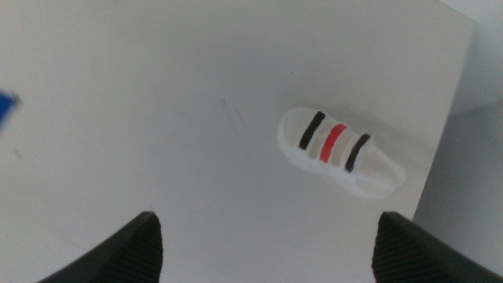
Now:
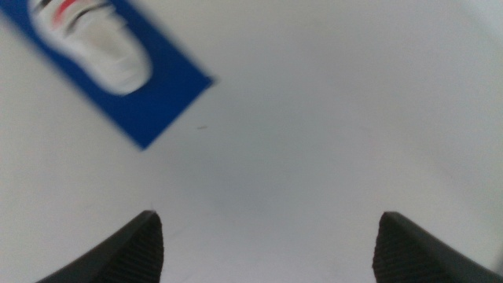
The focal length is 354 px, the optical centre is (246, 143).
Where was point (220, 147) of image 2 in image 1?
[47, 183]
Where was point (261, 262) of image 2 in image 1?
out of view
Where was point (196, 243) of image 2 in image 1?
out of view
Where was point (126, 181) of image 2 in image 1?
out of view
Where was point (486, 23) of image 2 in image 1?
out of view
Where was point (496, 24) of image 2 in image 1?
out of view
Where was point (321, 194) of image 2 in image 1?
[180, 198]
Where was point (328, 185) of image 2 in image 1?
[186, 185]
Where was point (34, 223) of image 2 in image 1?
out of view
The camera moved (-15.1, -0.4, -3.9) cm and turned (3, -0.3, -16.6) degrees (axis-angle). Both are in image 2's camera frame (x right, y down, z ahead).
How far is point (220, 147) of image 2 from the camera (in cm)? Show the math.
Same point in image 1: (47, 183)
Lens distortion: small
Without the rotation = (47, 183) rotated by (-3, 0.3, 16.6) degrees = (43, 143)
Parallax in x = 43 - 220 = -177 px
Pixels from centre = 43 - 246 = -203 px
Depth = (focal length × move right - pixels from centre × move ahead) / parallax = (354 × (-15.1) - (-203) × (-3.9)) / (-177) = (-5345.4 - 791.7) / (-177) = -6137.1 / (-177) = 34.7 cm
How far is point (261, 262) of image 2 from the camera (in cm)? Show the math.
Same point in image 1: out of view, so can't triangulate
Depth ≈ 34.0 cm
